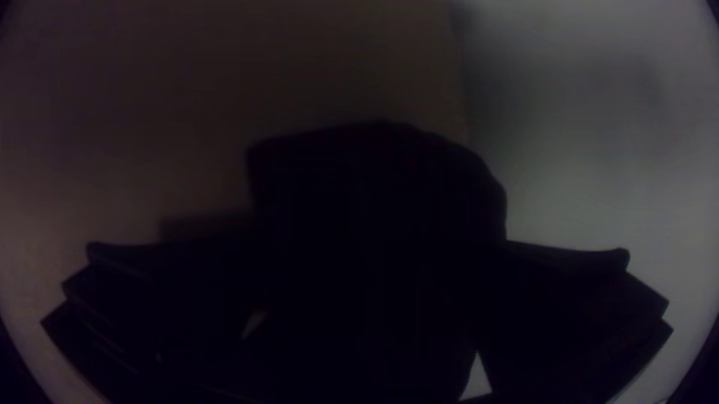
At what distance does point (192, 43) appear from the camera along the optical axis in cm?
6.8

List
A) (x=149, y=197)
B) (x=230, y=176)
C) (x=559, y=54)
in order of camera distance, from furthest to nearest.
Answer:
(x=559, y=54)
(x=230, y=176)
(x=149, y=197)

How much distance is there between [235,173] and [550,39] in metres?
0.605

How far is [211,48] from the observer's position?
74 mm

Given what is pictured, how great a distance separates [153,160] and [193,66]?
0.035 m

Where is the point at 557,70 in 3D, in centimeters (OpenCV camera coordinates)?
(40.5, -20.7, 38.2)

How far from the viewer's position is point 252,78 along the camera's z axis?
0.090 metres

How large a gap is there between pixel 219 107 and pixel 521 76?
0.555 m

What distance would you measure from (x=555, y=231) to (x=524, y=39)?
0.413 m

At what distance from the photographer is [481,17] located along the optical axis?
1.538 ft

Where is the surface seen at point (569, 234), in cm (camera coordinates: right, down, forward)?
(43.1, 13.0, 38.8)

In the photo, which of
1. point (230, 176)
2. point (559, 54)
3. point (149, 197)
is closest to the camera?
point (149, 197)

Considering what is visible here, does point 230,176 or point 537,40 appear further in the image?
point 537,40

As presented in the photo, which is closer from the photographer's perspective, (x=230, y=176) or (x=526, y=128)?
(x=230, y=176)

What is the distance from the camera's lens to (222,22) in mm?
76

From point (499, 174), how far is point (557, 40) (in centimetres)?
33.2

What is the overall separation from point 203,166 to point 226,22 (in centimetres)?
5.6

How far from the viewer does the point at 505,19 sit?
0.433m

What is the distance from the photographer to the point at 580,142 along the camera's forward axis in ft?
1.207

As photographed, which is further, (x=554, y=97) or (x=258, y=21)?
(x=554, y=97)

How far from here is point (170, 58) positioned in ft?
0.205

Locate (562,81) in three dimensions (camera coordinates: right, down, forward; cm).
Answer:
(41.2, -18.3, 37.9)

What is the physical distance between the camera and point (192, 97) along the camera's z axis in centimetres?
7.1
